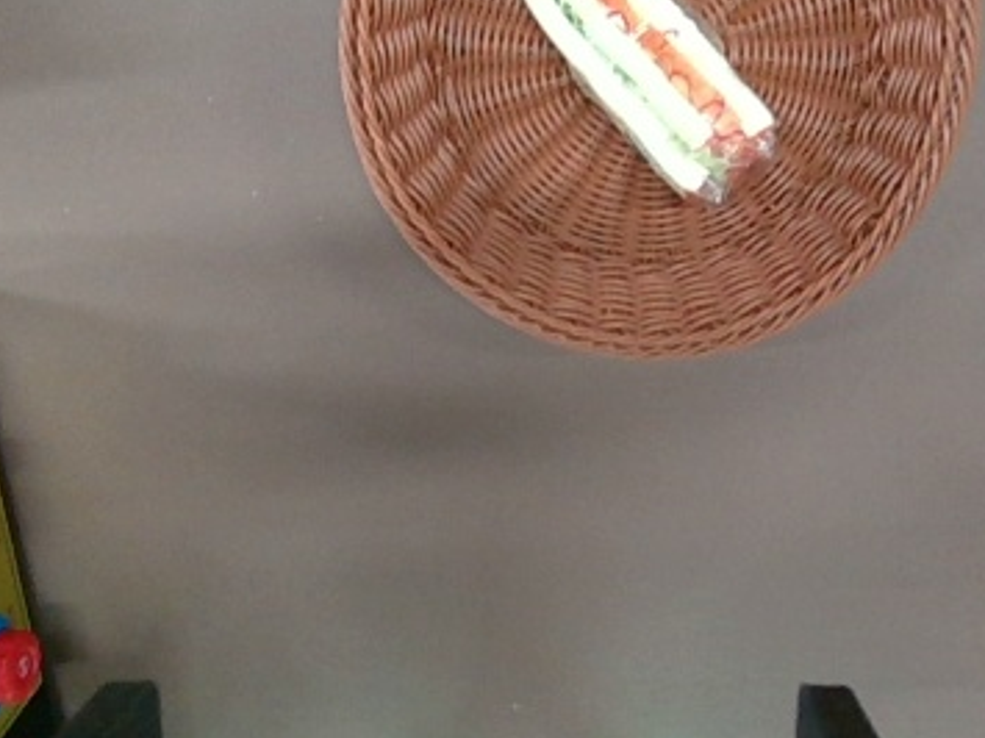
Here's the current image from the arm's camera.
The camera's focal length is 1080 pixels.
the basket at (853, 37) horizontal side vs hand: right
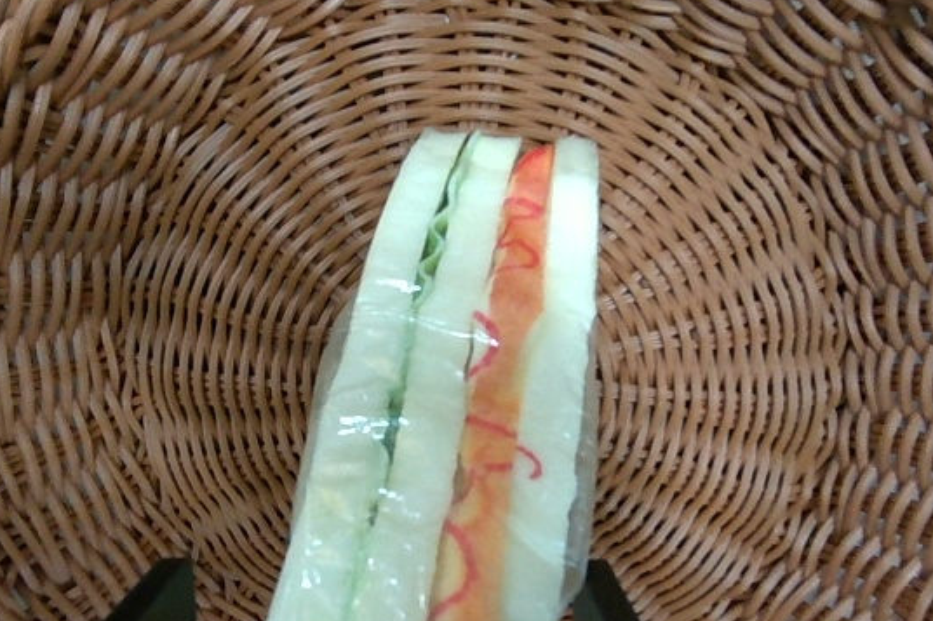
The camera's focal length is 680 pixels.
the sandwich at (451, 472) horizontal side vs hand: right
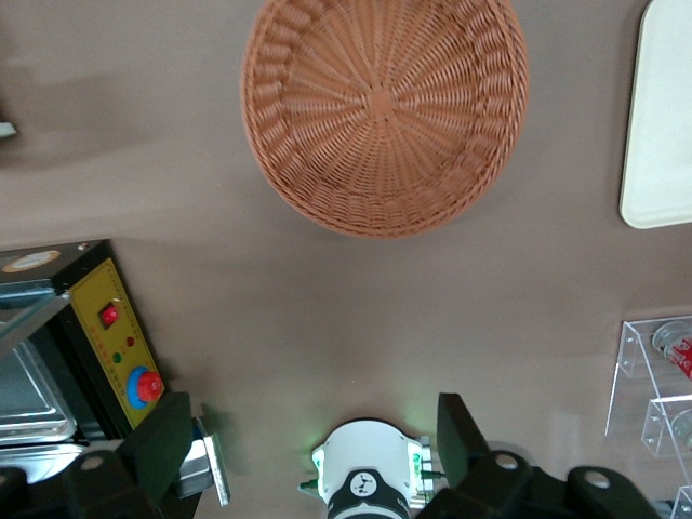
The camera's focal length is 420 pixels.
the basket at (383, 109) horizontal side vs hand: right
